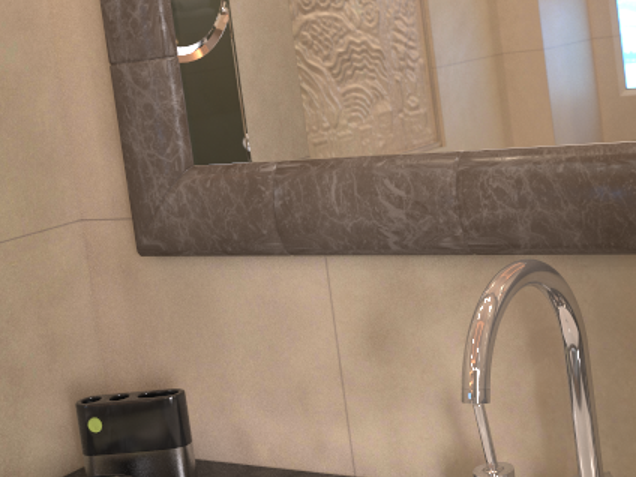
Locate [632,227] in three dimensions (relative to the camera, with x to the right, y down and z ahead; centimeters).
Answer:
(27, -1, 114)

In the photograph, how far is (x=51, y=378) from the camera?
1.57 m

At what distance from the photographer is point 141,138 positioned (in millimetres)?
1462

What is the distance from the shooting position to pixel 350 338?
1.40m

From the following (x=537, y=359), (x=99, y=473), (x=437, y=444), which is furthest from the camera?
(x=99, y=473)

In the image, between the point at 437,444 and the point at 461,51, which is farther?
the point at 437,444

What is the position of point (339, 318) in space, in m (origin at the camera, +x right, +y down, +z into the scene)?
(0.02, 0.08, 1.40)

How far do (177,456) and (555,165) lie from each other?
55cm

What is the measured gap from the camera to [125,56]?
1.45 metres

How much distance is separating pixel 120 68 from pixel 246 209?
22cm

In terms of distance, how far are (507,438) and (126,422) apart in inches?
16.4

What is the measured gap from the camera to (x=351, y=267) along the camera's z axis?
54.3 inches

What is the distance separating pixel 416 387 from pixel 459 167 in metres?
0.25

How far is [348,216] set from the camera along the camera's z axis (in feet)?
4.33

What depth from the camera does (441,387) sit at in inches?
53.0

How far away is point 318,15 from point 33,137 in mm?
414

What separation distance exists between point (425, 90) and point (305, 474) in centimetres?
46

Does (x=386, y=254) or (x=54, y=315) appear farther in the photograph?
(x=54, y=315)

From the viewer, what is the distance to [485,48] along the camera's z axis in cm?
121

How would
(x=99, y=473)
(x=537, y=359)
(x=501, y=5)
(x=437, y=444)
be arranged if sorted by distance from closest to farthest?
(x=501, y=5) < (x=537, y=359) < (x=437, y=444) < (x=99, y=473)

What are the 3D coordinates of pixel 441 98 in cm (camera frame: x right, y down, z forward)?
(12, -13, 125)

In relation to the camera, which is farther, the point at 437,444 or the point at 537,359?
the point at 437,444

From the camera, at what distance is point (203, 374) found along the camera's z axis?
5.04ft
